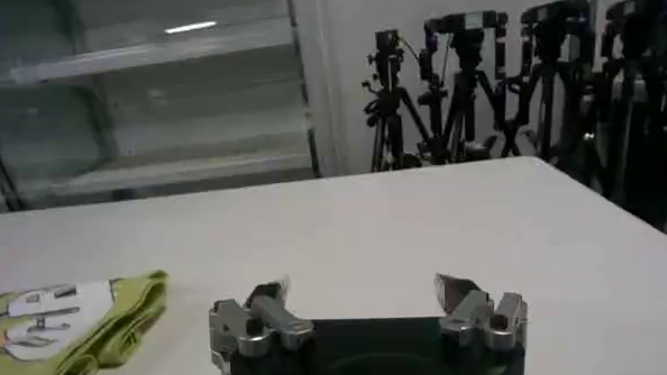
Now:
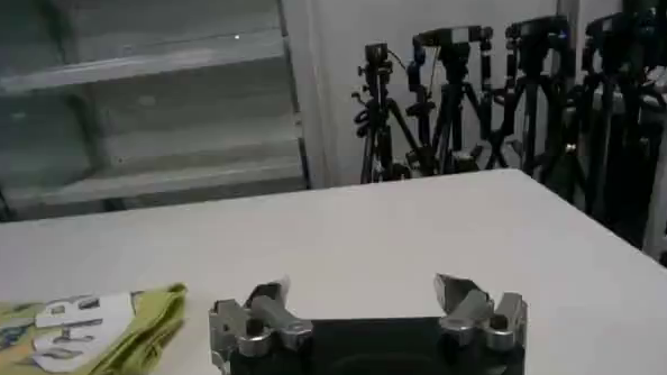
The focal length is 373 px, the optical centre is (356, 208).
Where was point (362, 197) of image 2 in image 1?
[370, 186]
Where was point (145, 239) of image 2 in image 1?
[148, 229]
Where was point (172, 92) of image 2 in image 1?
[180, 83]
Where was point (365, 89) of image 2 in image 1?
[375, 78]
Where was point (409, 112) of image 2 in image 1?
[420, 101]
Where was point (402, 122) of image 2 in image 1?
[414, 112]
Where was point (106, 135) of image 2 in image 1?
[115, 127]
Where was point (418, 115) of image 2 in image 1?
[430, 104]
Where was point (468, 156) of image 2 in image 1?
[481, 147]
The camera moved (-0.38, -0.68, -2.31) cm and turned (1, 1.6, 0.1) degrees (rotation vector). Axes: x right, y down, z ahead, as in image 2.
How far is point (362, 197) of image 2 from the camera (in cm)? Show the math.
In image 1: (370, 186)
Lens distortion: small
Corrected for the turn = (370, 186) rotated by (-1, -1.6, -0.1) degrees = (360, 193)
Parallax in y = 193 - 197 = -4 px, too small to triangulate
Depth: about 67.3 cm
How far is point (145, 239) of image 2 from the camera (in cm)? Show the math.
In image 1: (148, 229)
Lens distortion: small
Corrected for the turn = (148, 229) rotated by (-1, -1.6, -0.1) degrees = (134, 236)
Parallax in x = 134 - 145 = -11 px
Pixels from centre = 134 - 356 = -222 px
Depth = (focal length * move right - pixels from centre * move ahead) / parallax = (373 * (-0.38) - (-222) * (-2.31)) / (-11) = (-141.74 - 512.82) / (-11) = -654.56 / (-11) = 59.5 cm
